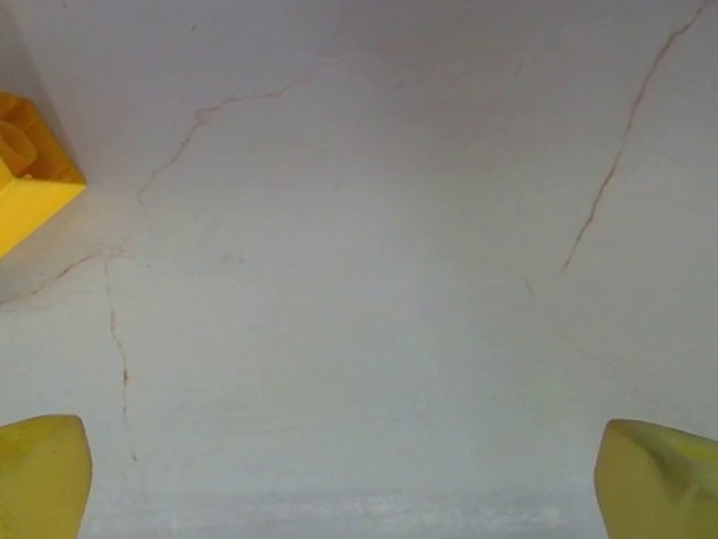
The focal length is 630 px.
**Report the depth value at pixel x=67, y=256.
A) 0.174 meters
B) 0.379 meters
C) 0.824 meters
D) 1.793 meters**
A) 0.174 meters

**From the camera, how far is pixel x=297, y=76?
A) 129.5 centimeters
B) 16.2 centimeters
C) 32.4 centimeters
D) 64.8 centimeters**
B) 16.2 centimeters

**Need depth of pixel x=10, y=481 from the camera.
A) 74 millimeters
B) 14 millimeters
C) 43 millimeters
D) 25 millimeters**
A) 74 millimeters

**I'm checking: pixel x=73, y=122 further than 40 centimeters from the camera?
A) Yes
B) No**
B) No

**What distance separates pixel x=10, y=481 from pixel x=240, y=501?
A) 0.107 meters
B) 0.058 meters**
A) 0.107 meters

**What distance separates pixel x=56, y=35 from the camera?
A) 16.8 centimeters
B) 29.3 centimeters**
A) 16.8 centimeters

